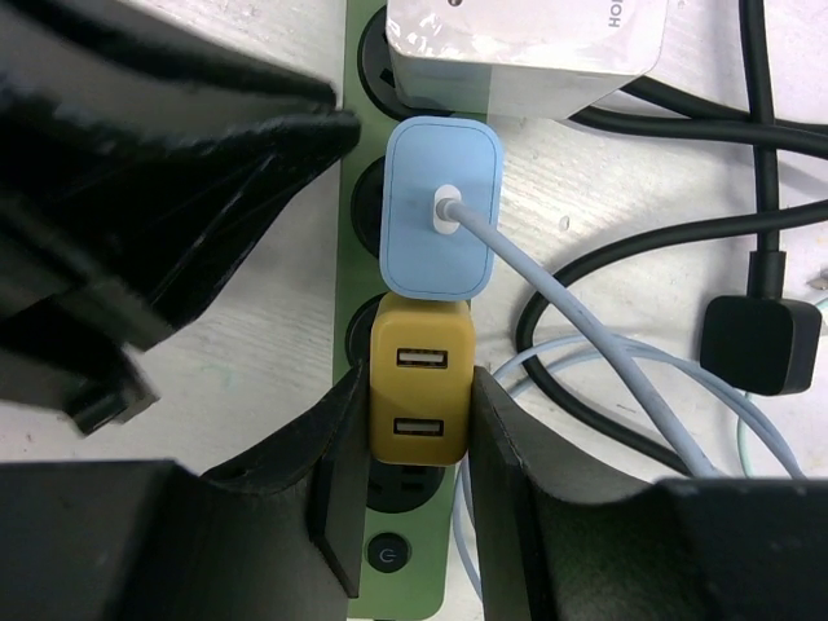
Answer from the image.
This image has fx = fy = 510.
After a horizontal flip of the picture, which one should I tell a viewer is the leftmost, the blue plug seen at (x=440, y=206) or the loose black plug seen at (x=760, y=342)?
the loose black plug

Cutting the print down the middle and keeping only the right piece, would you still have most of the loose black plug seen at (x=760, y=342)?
yes

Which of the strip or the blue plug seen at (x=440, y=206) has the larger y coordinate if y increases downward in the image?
the strip

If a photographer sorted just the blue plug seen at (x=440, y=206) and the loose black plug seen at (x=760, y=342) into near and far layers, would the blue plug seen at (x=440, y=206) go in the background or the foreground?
the foreground

